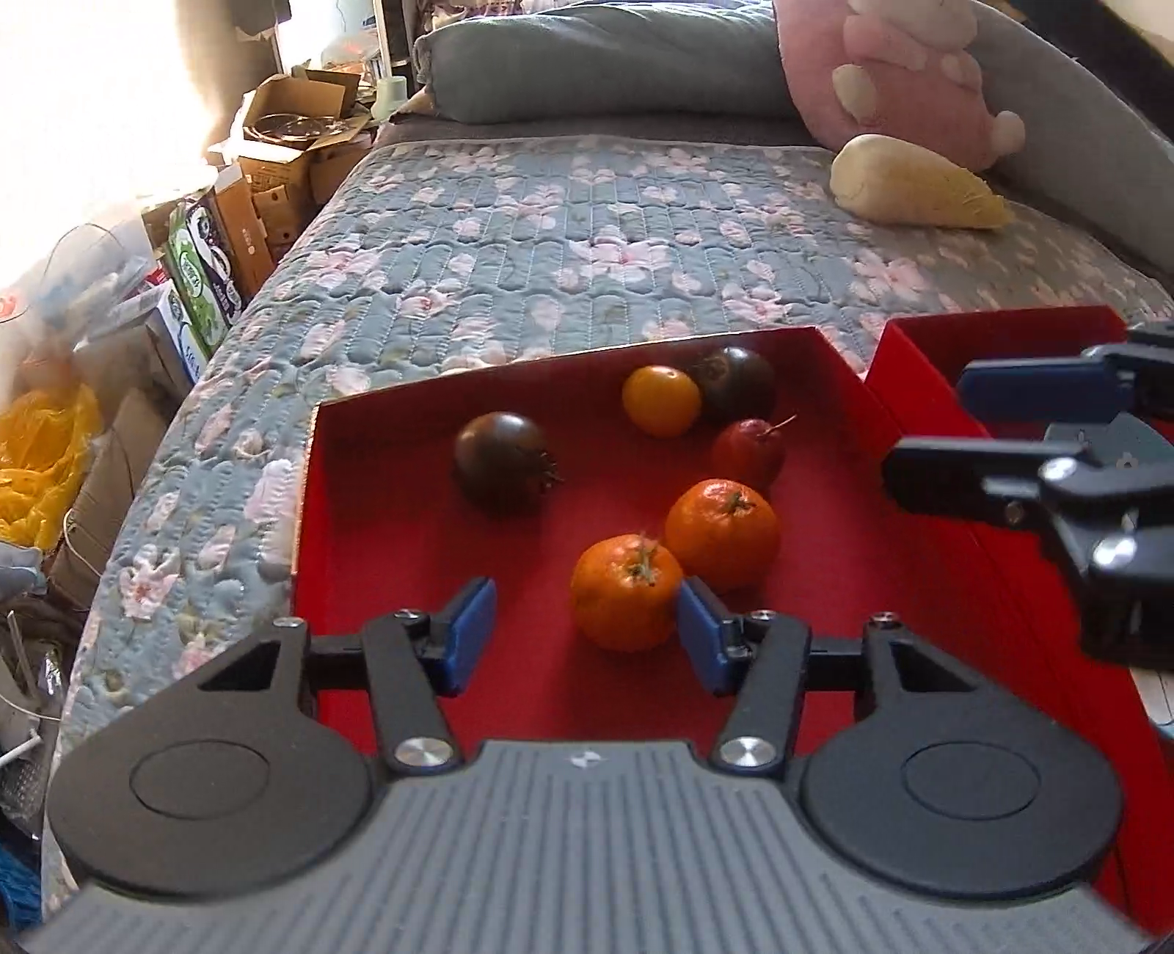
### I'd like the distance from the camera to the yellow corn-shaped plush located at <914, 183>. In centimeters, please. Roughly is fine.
37 centimeters

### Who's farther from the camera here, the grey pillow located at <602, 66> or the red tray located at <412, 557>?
the grey pillow

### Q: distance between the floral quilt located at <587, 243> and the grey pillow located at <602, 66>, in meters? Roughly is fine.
0.36 meters

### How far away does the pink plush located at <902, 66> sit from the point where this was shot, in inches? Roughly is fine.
16 inches

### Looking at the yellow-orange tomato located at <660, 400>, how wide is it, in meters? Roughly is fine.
0.03 meters

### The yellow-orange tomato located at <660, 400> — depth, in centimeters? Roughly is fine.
23 centimeters

